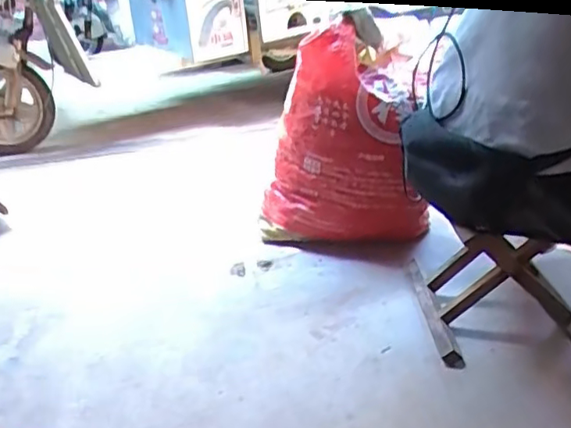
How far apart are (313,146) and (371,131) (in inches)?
5.32

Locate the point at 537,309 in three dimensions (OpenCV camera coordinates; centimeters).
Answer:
(50.2, 19.0, 120.3)

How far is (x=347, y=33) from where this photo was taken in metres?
1.279

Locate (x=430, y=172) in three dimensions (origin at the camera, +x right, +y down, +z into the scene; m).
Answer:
(0.248, -0.071, 1.032)

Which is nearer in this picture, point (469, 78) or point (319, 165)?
point (469, 78)

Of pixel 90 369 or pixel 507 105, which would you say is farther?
pixel 90 369

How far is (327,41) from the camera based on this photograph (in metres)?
1.355

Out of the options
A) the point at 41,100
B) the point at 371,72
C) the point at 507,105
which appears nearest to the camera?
the point at 507,105

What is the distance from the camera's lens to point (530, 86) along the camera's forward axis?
0.857m

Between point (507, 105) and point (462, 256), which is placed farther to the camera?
point (462, 256)

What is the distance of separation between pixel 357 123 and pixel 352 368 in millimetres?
538

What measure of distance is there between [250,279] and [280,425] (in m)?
0.417

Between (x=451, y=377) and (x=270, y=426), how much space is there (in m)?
0.326

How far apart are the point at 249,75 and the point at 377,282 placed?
1.587m

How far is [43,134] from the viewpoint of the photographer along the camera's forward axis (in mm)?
1929

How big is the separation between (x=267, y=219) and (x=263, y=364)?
432 mm

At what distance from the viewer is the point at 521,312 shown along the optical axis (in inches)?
47.64

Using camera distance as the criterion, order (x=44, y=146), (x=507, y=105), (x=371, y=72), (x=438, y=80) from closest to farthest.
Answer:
(x=507, y=105) → (x=438, y=80) → (x=371, y=72) → (x=44, y=146)

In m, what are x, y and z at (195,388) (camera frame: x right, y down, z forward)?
(-0.159, 0.308, 1.068)

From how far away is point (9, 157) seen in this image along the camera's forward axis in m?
1.979

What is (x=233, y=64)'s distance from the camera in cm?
253.1

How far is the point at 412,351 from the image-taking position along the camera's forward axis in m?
1.101

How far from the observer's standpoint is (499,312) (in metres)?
1.226
